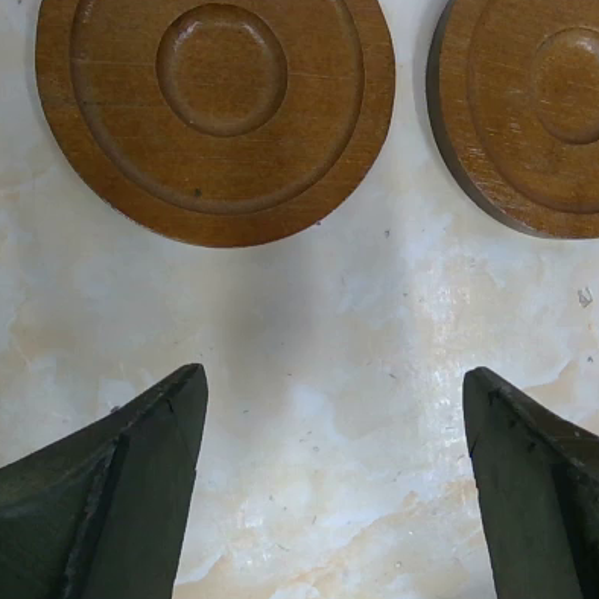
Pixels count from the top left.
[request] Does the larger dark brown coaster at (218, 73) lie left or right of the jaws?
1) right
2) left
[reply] 2) left
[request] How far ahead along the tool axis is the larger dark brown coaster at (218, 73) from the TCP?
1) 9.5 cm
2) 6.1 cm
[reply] 1) 9.5 cm
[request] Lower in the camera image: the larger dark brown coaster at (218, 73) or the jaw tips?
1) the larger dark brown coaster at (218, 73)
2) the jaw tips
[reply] 2) the jaw tips
